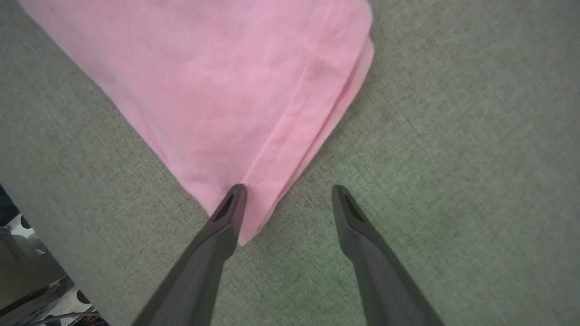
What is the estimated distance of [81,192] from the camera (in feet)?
0.382

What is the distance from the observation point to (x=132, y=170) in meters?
0.113

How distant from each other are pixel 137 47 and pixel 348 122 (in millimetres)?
109

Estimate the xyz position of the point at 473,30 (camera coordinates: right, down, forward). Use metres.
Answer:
(0.100, -0.071, 0.115)

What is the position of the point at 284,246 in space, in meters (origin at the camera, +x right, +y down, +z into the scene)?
(-0.002, 0.043, 0.113)

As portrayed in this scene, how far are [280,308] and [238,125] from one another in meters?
0.096

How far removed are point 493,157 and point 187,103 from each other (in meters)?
0.159

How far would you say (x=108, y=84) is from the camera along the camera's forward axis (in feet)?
0.363

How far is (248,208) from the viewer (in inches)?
4.31

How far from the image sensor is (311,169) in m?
0.111

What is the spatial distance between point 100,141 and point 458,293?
20.5cm

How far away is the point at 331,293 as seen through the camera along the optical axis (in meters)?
0.113

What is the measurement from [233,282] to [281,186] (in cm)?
5.6

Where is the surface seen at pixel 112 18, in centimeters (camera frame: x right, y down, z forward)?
(-8.5, -7.0, 10.4)

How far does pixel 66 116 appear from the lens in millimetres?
114

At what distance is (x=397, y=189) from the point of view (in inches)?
4.41

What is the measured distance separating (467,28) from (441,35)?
0.057 feet

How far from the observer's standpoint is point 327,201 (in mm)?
112
